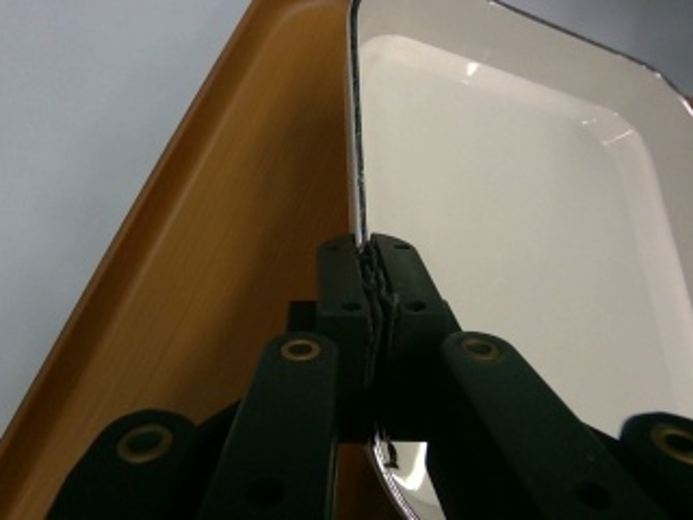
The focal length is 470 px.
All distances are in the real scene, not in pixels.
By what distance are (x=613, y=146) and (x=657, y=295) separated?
0.063 metres

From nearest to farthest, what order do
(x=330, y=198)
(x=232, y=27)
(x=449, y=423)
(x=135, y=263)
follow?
(x=449, y=423)
(x=135, y=263)
(x=330, y=198)
(x=232, y=27)

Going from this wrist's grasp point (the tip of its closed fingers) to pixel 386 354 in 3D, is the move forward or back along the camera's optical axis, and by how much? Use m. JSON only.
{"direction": "back", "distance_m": 0.033}

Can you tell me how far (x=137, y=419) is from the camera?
0.059m

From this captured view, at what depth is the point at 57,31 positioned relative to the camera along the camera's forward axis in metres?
0.177

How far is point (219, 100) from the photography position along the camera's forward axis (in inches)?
6.76

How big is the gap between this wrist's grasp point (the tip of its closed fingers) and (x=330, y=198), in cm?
6.5

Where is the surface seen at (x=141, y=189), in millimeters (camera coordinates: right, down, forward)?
(-68, -23, 151)

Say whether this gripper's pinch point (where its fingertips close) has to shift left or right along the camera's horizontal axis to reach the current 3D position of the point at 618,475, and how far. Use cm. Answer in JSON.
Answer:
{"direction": "right", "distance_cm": 2.5}

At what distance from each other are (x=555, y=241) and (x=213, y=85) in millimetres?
137

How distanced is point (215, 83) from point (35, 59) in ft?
0.236

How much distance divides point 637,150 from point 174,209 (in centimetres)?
18.1

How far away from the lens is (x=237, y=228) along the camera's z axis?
161 millimetres

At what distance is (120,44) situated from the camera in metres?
0.180

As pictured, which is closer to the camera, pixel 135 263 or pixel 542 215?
pixel 135 263

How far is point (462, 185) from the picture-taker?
175 millimetres

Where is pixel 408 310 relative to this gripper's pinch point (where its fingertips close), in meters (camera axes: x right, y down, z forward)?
(0.008, 0.001, -0.034)

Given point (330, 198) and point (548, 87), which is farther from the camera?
point (548, 87)

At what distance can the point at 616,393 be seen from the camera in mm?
157

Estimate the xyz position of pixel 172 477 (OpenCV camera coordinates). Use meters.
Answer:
(-0.019, 0.024, 0.051)

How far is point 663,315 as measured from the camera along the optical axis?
0.572 ft

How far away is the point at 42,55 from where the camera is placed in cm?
17.3

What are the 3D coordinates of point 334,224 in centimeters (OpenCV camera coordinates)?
(-0.5, -1.3, 16.8)

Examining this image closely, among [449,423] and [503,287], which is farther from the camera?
[503,287]

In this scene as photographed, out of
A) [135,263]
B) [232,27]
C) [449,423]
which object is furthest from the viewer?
[232,27]

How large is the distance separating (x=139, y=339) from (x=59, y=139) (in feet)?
0.266
